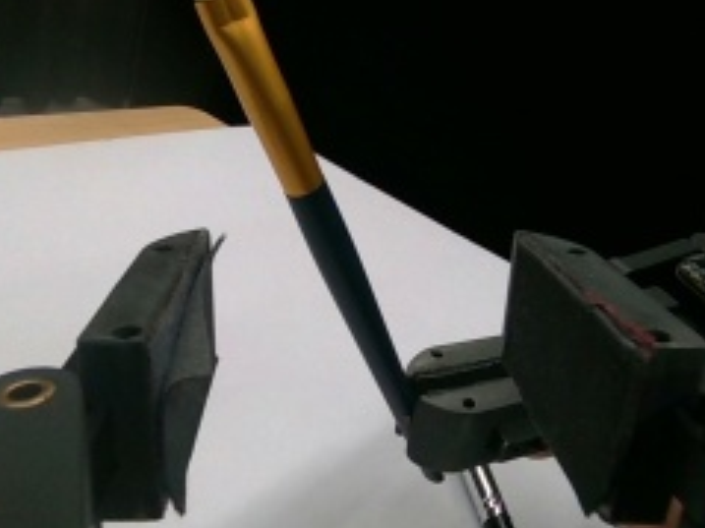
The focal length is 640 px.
1. What is the depth value of the brush seen at <296, 148>?
10.5 centimetres
2. Please compare point <266, 89> and point <116, 116> and say which is nearer to the camera.
point <266, 89>
3. Point <269, 458> — depth?
27.1 centimetres
4. What depth would a depth sensor at the camera report for point <266, 355>?
33.0 centimetres
5. How much is the distance from point <381, 376> to the brush seen at <296, 148>?
6.2 centimetres
6. i need the depth for point <92, 258>
35.1 centimetres
7. What's the camera depth reading for point <75, 4>?
192.3 centimetres
8. Point <381, 376> is how far from the camera?
14.5 centimetres
